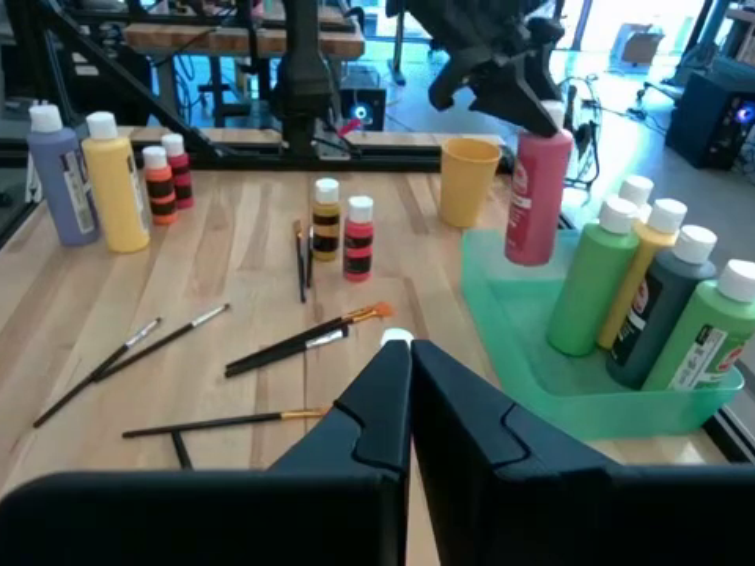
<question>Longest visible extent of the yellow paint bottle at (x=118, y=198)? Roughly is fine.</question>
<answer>At full length, the yellow paint bottle at (x=118, y=198) measures close to 16 cm.</answer>
